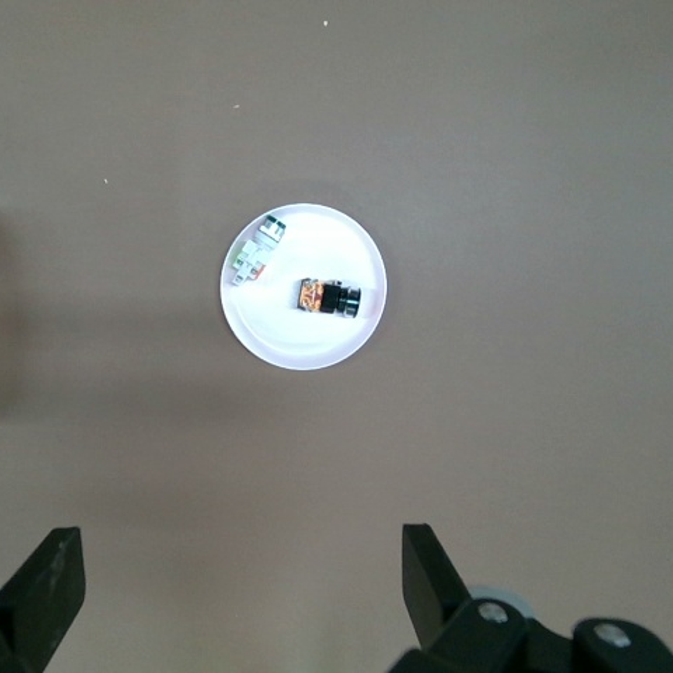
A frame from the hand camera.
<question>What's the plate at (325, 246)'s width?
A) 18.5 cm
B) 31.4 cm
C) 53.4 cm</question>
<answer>A)</answer>
